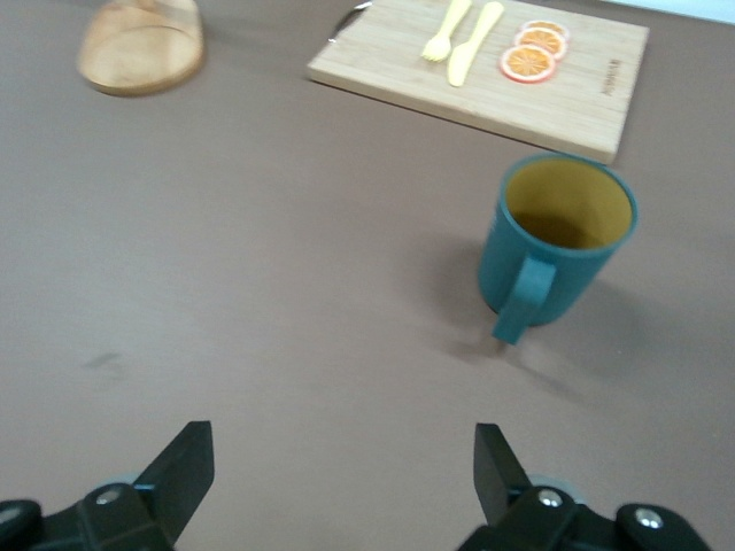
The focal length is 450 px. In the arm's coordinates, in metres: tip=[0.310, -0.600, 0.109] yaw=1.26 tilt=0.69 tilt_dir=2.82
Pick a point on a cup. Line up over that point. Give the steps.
Cup: at (565, 211)
Going straight down, the gripper lands at: (354, 500)
Gap right in the picture ≈ 0.148 m
Gap up in the picture ≈ 0.171 m
Picture right, in the arm's axes = (cos(yaw), sin(yaw)) = (cos(1.26), sin(1.26)) = (0.306, 0.952)
Picture up, in the arm's axes = (-sin(yaw), cos(yaw)) = (-0.952, 0.306)
Move = gap right · picture right + gap up · picture up = 0.148 · (0.306, 0.952) + 0.171 · (-0.952, 0.306) = (-0.118, 0.193) m
Target = tip + move = (0.310, -0.600) + (-0.118, 0.193) = (0.192, -0.407) m
Length of the move = √((-0.118)² + 0.193²) = 0.226 m
Already lined up (within 0.02 m)? 0.226 ≥ 0.02, so no
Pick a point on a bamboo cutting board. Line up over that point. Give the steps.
Bamboo cutting board: at (572, 111)
Going straight down, the gripper lands at: (354, 500)
Gap right in the picture ≈ 0.215 m
Gap up in the picture ≈ 0.342 m
Picture right, in the arm's axes = (cos(yaw), sin(yaw)) = (cos(1.26), sin(1.26)) = (0.306, 0.952)
Picture up, in the arm's axes = (-sin(yaw), cos(yaw)) = (-0.952, 0.306)
Move = gap right · picture right + gap up · picture up = 0.215 · (0.306, 0.952) + 0.342 · (-0.952, 0.306) = (-0.260, 0.309) m
Target = tip + move = (0.310, -0.600) + (-0.260, 0.309) = (0.050, -0.291) m
Length of the move = √((-0.260)² + 0.309²) = 0.404 m
Already lined up (within 0.02 m)? 0.404 ≥ 0.02, so no
